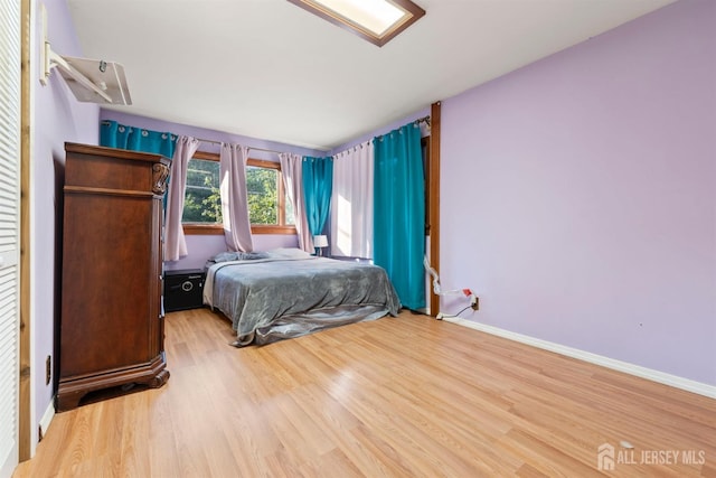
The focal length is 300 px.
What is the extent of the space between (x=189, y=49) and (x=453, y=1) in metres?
1.99

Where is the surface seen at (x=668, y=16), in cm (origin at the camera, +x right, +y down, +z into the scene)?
(200, -143, 190)

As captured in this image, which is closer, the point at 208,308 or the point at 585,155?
the point at 585,155

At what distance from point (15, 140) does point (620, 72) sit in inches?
134

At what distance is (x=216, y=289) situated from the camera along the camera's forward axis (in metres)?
3.34

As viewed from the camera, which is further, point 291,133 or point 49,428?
point 291,133

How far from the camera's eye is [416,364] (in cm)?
215

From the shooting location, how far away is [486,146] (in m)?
2.90

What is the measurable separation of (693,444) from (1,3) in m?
3.22

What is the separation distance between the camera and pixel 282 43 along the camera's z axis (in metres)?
2.25

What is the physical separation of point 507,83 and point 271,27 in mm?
2091

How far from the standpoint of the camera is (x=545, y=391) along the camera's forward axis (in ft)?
5.86

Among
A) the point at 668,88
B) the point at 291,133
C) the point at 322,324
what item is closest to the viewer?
the point at 668,88

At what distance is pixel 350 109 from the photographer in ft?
11.5

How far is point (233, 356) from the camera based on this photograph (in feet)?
7.50

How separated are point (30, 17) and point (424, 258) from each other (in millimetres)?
3304

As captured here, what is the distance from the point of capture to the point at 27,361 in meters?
1.18

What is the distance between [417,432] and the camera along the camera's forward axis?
1.41m

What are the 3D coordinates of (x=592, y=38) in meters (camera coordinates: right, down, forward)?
(1.76, -1.50, 2.21)

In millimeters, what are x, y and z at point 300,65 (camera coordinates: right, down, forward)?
(-500, -1504, 2564)

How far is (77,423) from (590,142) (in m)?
3.61

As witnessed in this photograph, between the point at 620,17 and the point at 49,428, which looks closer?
the point at 49,428

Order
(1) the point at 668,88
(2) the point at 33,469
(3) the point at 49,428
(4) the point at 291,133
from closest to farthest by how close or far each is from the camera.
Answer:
(2) the point at 33,469
(3) the point at 49,428
(1) the point at 668,88
(4) the point at 291,133
